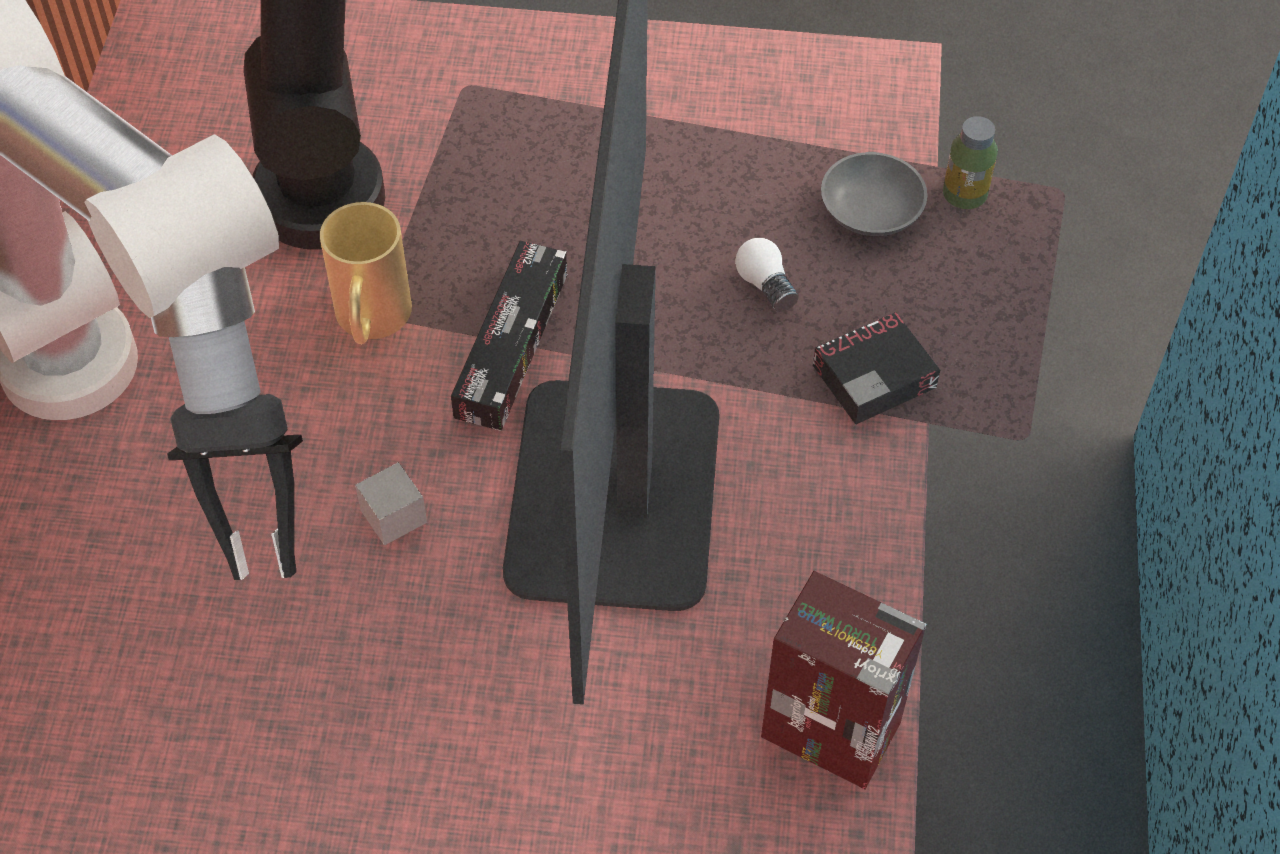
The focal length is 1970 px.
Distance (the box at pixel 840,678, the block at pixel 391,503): 0.4 m
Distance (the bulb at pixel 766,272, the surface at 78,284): 0.6 m
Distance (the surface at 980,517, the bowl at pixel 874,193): 0.7 m
